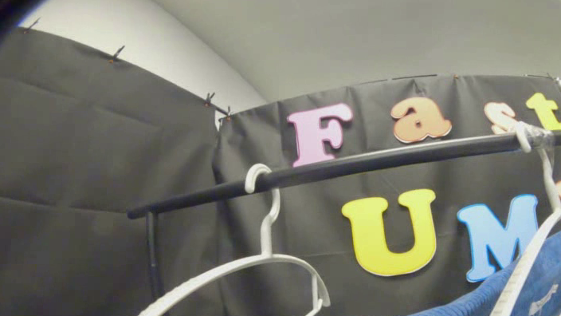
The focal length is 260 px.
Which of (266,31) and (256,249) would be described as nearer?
(256,249)

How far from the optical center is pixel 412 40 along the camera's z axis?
1838mm

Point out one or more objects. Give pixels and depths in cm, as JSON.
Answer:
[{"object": "black rail", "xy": [412, 156], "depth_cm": 19.1}]

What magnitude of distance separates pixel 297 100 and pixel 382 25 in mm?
1355

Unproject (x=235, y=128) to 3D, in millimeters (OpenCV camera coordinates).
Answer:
(-223, -168, 1247)

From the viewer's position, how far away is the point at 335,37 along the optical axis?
2014 mm

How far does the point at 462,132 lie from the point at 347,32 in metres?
1.576

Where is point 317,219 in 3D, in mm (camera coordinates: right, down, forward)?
(130, 246, 865)

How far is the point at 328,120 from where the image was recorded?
1.076 meters

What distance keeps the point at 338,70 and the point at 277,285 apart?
7.638ft

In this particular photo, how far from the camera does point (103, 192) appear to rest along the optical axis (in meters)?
0.652

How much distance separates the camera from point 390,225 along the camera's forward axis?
764mm

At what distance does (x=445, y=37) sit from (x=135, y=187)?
248.4cm

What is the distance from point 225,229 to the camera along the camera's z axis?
0.969 metres

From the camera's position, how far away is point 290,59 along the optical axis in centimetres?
234.4

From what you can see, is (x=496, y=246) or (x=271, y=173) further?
(x=496, y=246)

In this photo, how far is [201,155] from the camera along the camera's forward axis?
3.631 ft
